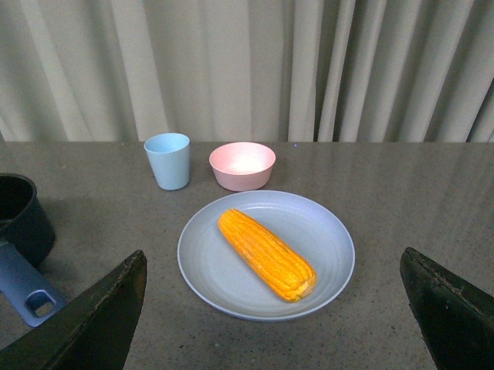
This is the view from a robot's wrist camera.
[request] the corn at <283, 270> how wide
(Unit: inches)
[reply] 1.9 in
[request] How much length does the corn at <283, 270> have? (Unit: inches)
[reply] 6.0 in
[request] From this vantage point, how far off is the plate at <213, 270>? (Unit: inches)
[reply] 15.2 in
